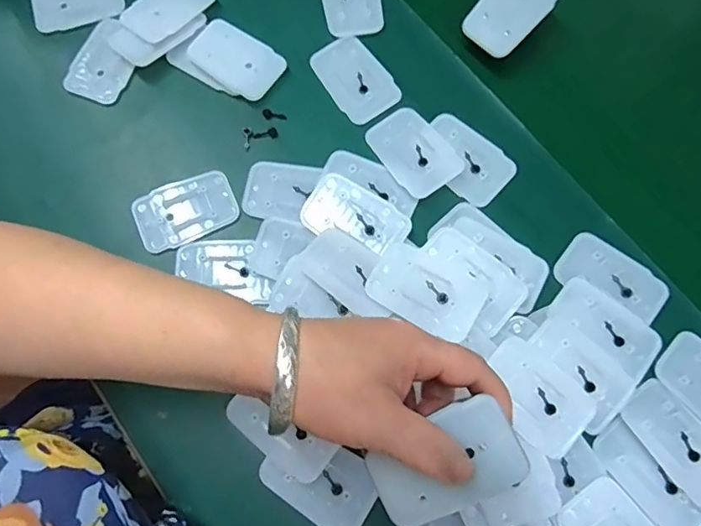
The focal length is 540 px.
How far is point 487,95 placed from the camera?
39.7 centimetres

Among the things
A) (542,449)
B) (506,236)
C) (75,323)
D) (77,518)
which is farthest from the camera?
(506,236)

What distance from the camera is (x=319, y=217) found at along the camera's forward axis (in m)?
0.368

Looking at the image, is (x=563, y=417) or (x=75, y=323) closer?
(x=75, y=323)

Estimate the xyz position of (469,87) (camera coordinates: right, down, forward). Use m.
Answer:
(0.088, -0.129, 0.400)

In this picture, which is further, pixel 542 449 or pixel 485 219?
pixel 485 219

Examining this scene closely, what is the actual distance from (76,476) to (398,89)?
324mm

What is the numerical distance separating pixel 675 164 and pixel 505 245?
0.325 metres

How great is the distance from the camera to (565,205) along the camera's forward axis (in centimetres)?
38.0

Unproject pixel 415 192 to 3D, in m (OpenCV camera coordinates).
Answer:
(0.045, -0.049, 0.374)

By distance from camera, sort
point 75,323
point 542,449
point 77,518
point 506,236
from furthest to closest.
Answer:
point 506,236, point 542,449, point 75,323, point 77,518

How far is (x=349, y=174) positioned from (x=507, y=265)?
0.410 feet

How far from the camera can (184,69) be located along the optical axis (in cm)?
40.5

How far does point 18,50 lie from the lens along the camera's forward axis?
1.347 feet

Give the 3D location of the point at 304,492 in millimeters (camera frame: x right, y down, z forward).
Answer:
(-28, 141, 326)

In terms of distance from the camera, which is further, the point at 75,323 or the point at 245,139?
the point at 245,139

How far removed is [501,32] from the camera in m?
0.400

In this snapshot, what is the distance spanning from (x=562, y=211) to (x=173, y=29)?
31.6 cm

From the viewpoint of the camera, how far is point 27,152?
39.2cm

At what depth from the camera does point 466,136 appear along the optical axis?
39.3 cm

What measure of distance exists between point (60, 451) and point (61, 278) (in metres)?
0.079

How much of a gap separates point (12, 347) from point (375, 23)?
0.332 m

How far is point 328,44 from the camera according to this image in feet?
1.352
